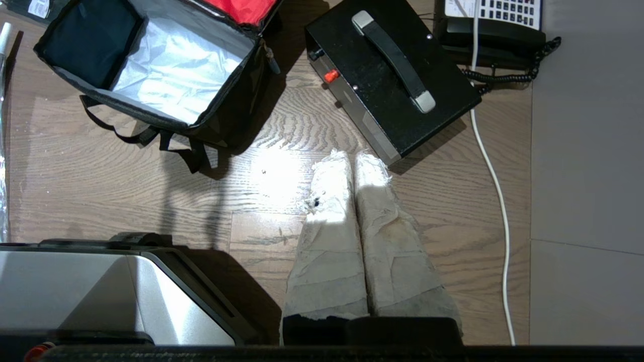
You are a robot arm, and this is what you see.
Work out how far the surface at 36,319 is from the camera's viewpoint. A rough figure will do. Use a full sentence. The depth at the surface at 36,319 is 42 centimetres.
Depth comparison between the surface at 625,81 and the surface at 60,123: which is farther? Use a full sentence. Between the surface at 625,81 and the surface at 60,123, the one lying at greater depth is the surface at 60,123.
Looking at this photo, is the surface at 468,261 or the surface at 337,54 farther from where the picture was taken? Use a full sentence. Of the surface at 468,261 and the surface at 337,54, the more remote from the camera is the surface at 468,261.
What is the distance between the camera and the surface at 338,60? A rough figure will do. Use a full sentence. In this image, the depth of the surface at 338,60 is roughly 54 centimetres.
